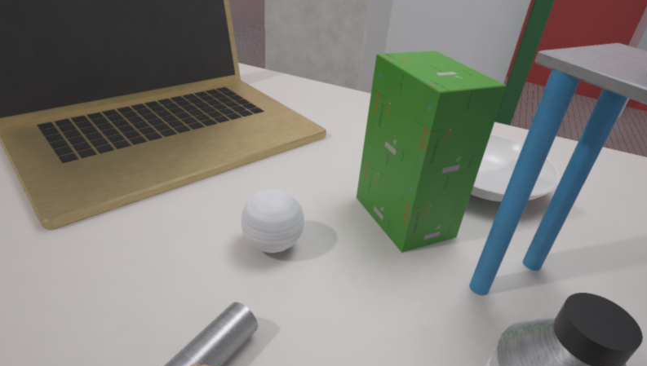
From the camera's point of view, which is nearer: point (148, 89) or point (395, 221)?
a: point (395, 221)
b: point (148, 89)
a
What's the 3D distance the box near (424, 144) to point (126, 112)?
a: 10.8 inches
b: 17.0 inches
b
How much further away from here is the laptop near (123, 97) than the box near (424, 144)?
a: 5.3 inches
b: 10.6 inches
b
